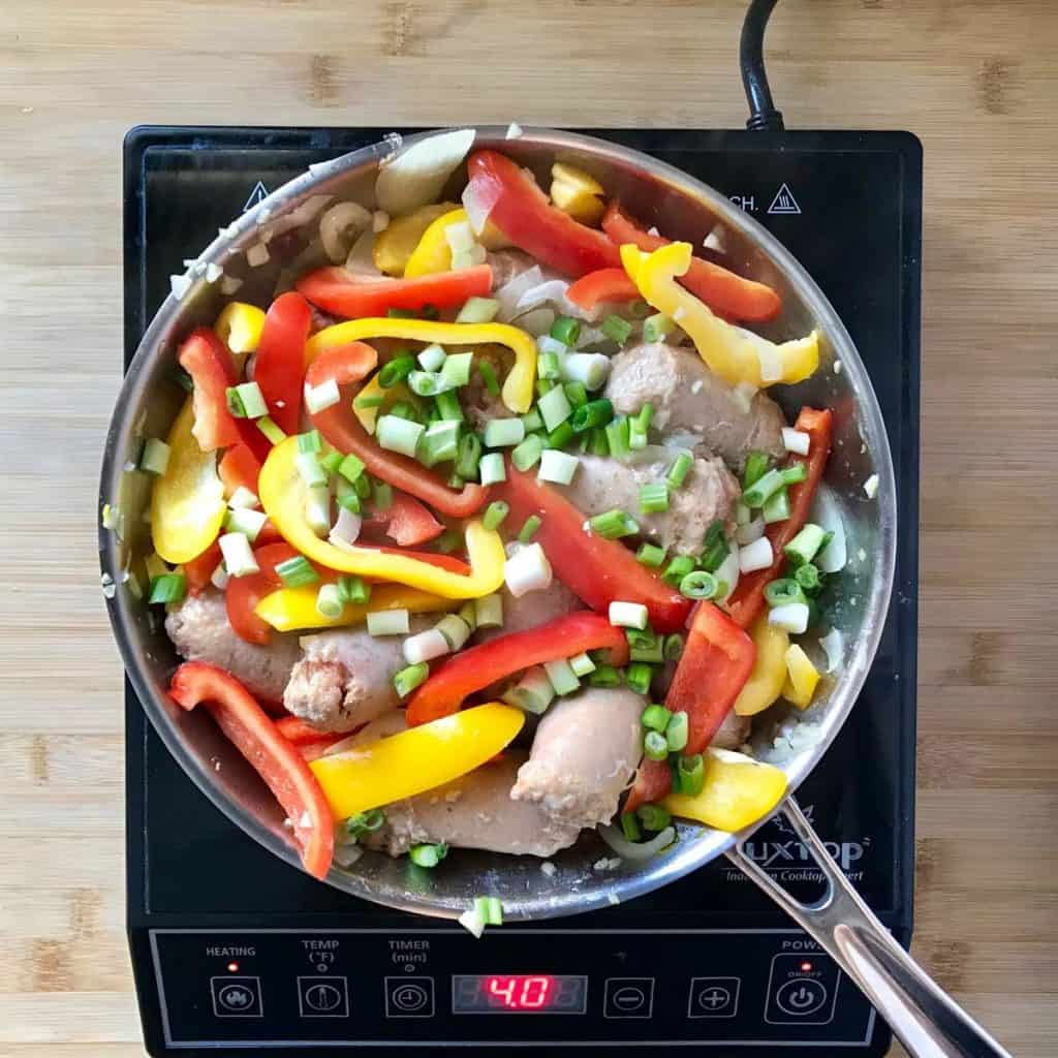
Question: From this vantage point, how far off is the cooktop control panel?
a: 679 mm
b: 972 mm
Answer: a

Question: Range to the red bell pepper strip at pixel (512, 660)?
a: 621 mm
b: 428 mm
Answer: a

Question: How much distance separates the camera from the digital display?
a: 680 mm
b: 368 mm
Answer: a

Question: depth from camera for the yellow bell pepper strip at pixel (372, 560)
a: 613 mm
b: 367 mm
c: 1022 mm
Answer: a

